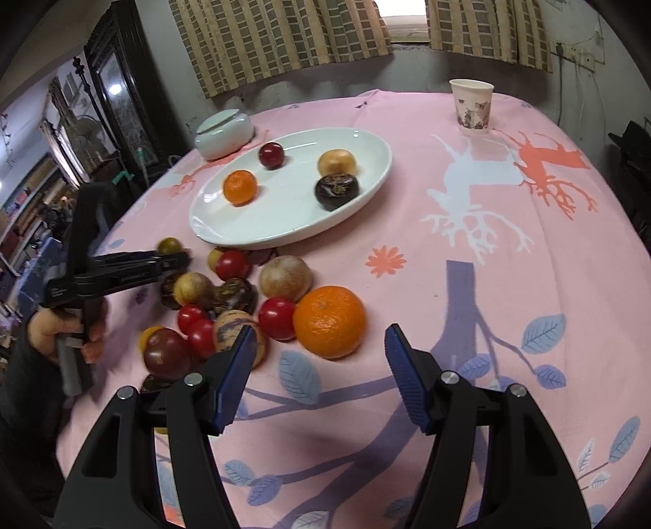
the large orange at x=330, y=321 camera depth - 14.2 cm
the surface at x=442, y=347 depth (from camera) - 14.4 cm
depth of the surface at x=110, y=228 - 139.5 cm
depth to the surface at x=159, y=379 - 14.2 cm
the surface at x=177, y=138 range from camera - 123.3 cm
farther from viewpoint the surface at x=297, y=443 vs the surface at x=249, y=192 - the surface at x=249, y=192
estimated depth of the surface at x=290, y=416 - 14.0 cm
